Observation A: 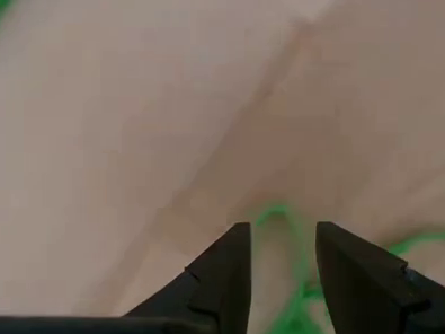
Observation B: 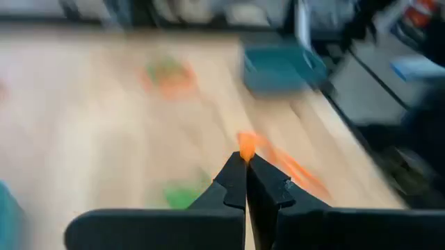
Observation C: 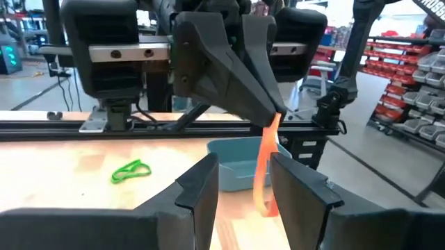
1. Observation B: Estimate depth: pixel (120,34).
Around 48.8 centimeters.
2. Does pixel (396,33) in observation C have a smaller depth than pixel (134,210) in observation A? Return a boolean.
False
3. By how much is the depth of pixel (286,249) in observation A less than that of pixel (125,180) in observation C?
27.4 centimeters.
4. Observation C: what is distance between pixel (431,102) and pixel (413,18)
Around 121.4 centimeters.
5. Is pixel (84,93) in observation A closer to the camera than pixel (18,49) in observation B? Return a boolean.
True
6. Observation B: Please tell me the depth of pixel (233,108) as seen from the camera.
Around 39.8 centimeters.
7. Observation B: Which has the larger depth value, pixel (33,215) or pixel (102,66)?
Pixel (102,66).
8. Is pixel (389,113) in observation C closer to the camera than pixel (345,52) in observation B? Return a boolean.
False
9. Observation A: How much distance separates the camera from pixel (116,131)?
Around 12.8 centimeters.
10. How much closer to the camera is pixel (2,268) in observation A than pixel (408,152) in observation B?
18.6 centimeters.
